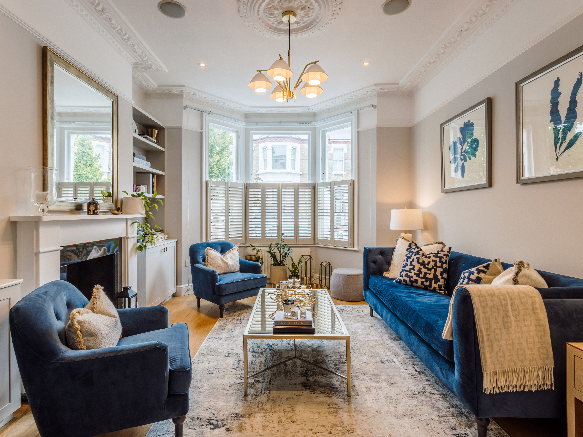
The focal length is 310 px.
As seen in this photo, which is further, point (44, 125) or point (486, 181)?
point (486, 181)

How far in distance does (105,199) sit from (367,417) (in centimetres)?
289

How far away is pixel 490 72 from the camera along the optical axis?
2866 millimetres

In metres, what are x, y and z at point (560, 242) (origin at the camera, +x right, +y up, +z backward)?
(1.85, -0.16, -2.14)

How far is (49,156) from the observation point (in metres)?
2.22

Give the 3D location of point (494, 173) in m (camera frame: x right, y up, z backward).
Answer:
(1.86, 0.42, -2.85)

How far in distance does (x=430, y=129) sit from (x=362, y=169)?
3.80ft

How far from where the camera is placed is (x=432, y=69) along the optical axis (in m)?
3.85

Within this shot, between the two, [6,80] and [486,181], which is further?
[486,181]

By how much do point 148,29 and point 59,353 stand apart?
121 inches

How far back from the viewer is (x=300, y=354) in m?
2.63

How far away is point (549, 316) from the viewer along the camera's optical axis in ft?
5.14

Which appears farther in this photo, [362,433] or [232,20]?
[232,20]

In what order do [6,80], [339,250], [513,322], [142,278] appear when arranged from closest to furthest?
[513,322] < [6,80] < [142,278] < [339,250]

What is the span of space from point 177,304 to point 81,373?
9.30 ft

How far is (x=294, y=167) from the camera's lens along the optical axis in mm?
5522

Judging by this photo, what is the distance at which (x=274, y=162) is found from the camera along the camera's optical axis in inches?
217

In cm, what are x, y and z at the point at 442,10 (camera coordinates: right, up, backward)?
(138, 190, -282)

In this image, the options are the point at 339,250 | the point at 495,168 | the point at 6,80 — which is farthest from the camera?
the point at 339,250

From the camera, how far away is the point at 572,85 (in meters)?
2.02

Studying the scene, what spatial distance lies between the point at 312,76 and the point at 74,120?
205cm

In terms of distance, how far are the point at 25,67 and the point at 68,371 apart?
2.03 m

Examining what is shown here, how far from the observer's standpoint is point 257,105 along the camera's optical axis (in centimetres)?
523
